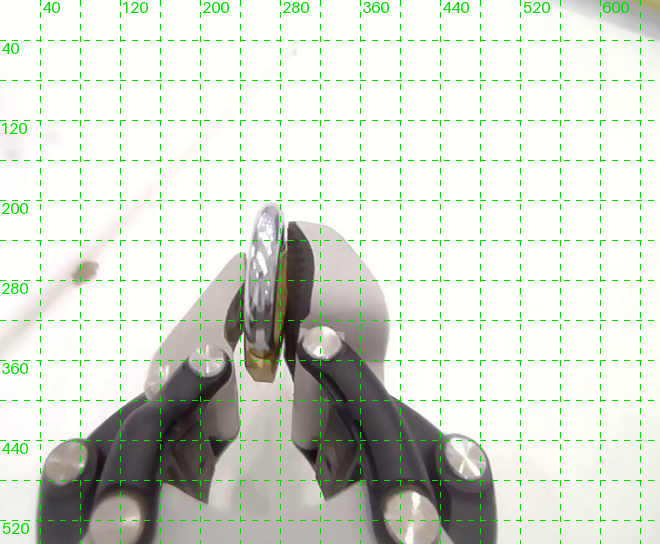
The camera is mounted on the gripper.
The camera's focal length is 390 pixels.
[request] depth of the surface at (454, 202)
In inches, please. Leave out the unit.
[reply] 8.6
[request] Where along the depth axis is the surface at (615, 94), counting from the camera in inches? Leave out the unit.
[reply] 10.6
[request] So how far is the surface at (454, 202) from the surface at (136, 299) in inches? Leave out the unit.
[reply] 6.8
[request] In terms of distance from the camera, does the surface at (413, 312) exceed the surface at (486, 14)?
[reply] No
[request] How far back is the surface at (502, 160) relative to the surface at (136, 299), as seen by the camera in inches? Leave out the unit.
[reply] 2.4
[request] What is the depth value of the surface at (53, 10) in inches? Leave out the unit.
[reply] 10.6
